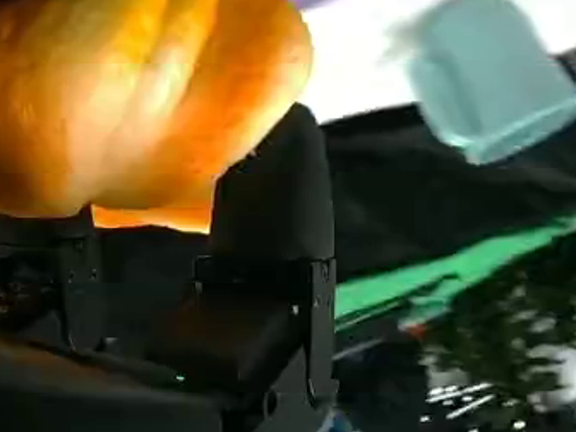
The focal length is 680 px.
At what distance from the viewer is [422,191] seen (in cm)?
99.1

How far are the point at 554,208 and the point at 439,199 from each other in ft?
0.572

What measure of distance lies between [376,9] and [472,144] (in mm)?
104

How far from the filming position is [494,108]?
0.424 m

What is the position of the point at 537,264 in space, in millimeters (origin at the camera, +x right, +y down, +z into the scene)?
(1333, 265, 3721)

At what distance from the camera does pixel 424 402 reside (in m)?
3.735

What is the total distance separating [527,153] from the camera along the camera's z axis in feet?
3.399

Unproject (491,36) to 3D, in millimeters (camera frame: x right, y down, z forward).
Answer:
(125, -111, 431)

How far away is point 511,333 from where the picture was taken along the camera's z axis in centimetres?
377.0

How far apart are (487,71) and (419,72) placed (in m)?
0.052

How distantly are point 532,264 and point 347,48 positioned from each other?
11.645 ft

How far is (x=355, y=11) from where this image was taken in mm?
400

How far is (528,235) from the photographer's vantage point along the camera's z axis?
105.5 centimetres

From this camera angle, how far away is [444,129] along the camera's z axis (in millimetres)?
448

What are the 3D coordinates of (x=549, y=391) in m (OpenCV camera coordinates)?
(1.434, 0.973, 3.792)

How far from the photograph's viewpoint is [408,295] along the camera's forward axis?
1226 millimetres

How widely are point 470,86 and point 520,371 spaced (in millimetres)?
3665

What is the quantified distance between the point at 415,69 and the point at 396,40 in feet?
0.077
